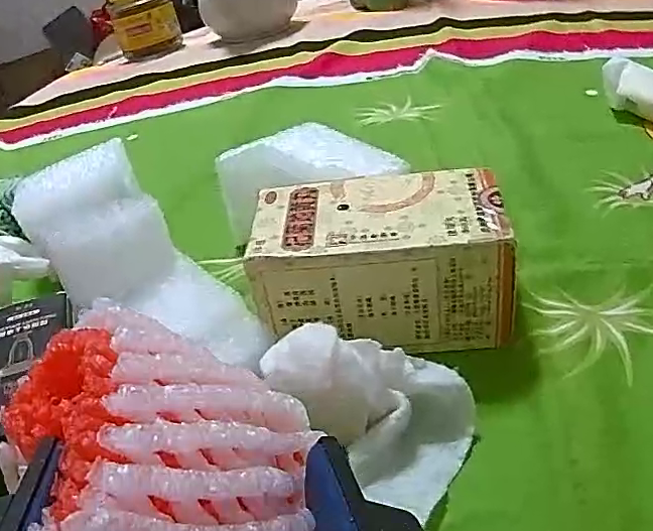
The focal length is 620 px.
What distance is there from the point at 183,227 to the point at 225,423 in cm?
26.6

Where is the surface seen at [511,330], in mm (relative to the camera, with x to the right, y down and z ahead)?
(71, 24, 230)

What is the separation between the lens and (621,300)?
9.56 inches

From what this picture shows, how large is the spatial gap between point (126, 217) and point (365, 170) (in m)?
0.10

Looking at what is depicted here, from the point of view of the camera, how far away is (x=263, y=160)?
0.30m

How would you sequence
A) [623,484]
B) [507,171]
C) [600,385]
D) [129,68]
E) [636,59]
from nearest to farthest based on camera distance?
1. [623,484]
2. [600,385]
3. [507,171]
4. [636,59]
5. [129,68]

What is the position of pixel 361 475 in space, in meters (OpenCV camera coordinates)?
(0.012, 0.063, 0.184)

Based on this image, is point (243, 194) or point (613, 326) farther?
point (243, 194)

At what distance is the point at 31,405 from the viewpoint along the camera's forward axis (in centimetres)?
12.4

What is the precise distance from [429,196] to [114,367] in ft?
0.49

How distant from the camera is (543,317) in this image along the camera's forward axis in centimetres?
24.1

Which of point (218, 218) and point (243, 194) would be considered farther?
point (218, 218)

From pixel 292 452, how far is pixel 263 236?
0.13 metres

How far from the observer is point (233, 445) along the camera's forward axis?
0.11m

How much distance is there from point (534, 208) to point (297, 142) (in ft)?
0.42

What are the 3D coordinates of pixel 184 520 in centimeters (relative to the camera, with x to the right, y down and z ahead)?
(-2.2, 4.1, 9.2)

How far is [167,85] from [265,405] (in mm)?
603

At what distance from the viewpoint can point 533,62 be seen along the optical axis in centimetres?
50.2

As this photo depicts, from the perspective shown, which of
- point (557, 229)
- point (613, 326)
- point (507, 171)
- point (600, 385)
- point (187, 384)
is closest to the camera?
point (187, 384)

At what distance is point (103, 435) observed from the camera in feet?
0.33

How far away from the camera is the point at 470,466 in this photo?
190mm

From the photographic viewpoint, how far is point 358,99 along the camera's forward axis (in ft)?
1.62

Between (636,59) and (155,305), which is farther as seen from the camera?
(636,59)
